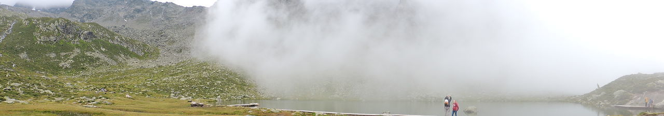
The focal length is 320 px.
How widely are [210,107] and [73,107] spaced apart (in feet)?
71.5

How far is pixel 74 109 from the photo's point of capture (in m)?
39.2

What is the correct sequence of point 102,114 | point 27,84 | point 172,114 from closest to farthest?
point 102,114, point 172,114, point 27,84

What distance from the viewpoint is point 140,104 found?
208ft

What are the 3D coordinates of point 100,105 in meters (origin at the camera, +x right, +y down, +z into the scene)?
(-36.98, 7.66, 51.72)

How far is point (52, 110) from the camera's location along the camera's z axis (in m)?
37.5

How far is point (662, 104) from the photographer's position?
2756 inches

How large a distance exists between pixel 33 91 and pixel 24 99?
29.3 feet

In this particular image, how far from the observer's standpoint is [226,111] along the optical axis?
52344 millimetres

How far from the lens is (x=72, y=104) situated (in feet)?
165

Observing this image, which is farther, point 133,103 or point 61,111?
point 133,103

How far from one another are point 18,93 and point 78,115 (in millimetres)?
38014

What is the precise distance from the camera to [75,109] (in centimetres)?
3938

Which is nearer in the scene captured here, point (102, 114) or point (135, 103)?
point (102, 114)

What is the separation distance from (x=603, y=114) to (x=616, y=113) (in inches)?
95.9

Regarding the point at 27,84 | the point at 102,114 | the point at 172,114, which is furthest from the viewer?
the point at 27,84

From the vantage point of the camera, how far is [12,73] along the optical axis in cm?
7581

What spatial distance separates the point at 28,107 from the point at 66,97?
3177 cm

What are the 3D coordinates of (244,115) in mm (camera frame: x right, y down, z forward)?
(-12674, 8312, 46969)

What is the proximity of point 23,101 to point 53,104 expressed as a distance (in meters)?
4.21

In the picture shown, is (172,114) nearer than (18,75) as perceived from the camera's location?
Yes

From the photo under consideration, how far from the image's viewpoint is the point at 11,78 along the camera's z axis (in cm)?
7006

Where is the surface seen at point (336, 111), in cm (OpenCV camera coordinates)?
(98, 1070, 6456)
